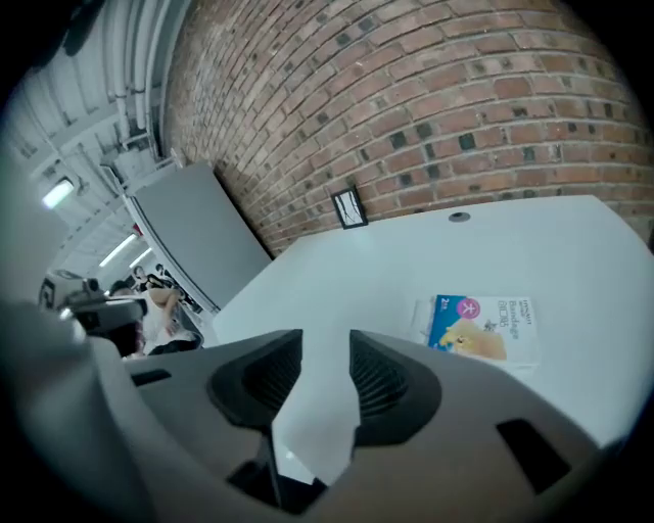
1. Tell me how far into the scene the spot at [317, 328] sits, measured from the camera. Measure in inches.
11.3 in
2. Tell me how far into the scene the spot at [459, 192] sits, measured from the camera. Measure in inches.
13.8 in
3. Tell me how far into the scene the spot at [419, 199] sits, measured from the camera. Measure in inches.
17.1 in
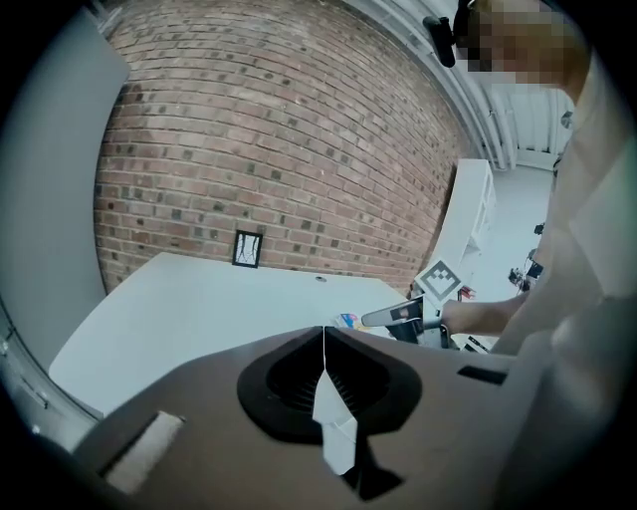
4. Tell me how far into the scene the spot at [448, 174] sits, measured from the camera. Measure in inches.
40.2 in
5. Tell me how far into the scene the spot at [251, 221] sits, measured from the camera. Measure in inches.
23.5 in
6. Tell me how far into the scene the spot at [201, 144] sits, measured from the camera. Measure in inches.
16.1 in
